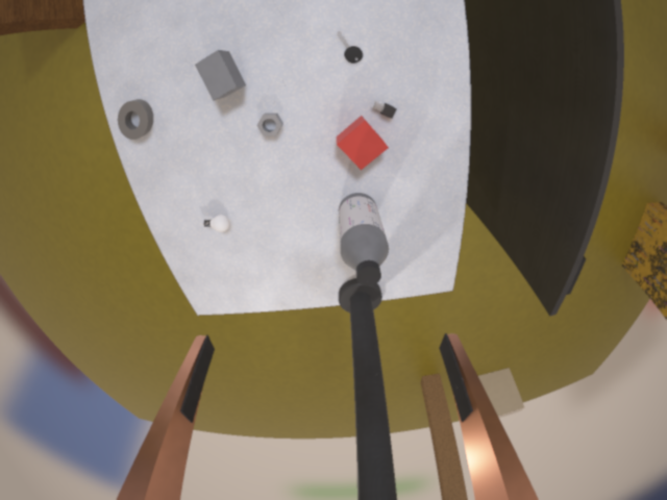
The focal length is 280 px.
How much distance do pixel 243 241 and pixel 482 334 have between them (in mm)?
2401

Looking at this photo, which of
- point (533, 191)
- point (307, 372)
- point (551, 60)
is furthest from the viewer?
point (307, 372)

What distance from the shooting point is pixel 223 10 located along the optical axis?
0.28 metres

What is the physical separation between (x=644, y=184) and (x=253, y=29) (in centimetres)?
293.5

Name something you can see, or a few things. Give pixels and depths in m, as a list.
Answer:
- block (220, 74): 0.296 m
- bulb (218, 223): 0.447 m
- plug (385, 108): 0.358 m
- key (351, 51): 0.319 m
- nut (265, 129): 0.376 m
- bottle (362, 238): 0.350 m

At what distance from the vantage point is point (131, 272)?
5.786ft

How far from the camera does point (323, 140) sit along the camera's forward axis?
1.309ft

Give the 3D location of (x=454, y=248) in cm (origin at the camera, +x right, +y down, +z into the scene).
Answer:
(23.6, -0.3, 51.6)

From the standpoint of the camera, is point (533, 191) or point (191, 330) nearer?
point (533, 191)

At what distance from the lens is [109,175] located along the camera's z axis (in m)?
1.32

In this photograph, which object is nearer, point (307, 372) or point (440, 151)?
point (440, 151)

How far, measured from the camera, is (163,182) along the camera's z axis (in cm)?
42.8

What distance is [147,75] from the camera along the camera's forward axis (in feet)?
1.04

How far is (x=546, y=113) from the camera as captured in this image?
39.5 centimetres

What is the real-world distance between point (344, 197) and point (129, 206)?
1652 millimetres

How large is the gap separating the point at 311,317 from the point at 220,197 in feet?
5.44

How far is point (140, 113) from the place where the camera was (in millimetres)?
335

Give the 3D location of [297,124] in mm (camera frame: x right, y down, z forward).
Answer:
(-53, -184, 384)
